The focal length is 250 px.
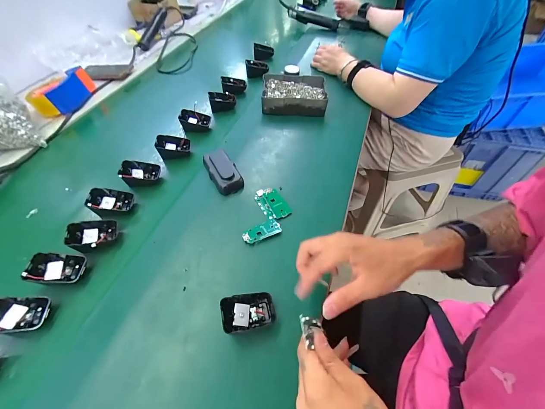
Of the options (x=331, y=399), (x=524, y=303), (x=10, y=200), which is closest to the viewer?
(x=331, y=399)

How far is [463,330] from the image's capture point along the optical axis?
0.414 m

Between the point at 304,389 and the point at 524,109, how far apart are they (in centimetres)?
145.9

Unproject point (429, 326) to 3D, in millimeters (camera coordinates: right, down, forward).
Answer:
(272, 211, 433)

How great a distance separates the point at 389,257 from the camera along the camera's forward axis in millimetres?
277

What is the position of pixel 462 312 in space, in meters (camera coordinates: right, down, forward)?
(0.342, 0.195, 0.450)

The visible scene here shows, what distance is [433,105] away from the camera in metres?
0.676

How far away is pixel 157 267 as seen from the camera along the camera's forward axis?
0.383 meters

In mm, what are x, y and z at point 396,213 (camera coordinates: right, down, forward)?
(657, 47, 1324)

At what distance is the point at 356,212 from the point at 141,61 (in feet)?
3.311

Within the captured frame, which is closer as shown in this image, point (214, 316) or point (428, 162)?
point (214, 316)

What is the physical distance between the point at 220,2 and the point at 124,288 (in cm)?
140.5

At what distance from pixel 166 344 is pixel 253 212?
233mm

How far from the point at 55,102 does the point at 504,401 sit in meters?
0.969

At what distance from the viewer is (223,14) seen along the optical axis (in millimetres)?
1265

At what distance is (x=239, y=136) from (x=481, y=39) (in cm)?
54.9

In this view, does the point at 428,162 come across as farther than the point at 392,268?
Yes

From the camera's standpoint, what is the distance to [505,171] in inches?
47.20

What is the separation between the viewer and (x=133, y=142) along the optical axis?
0.844m

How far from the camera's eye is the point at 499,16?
501 millimetres

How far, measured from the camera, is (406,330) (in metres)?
0.621

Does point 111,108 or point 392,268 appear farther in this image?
point 111,108

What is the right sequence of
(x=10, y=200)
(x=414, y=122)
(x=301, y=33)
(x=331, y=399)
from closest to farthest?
(x=331, y=399), (x=10, y=200), (x=414, y=122), (x=301, y=33)
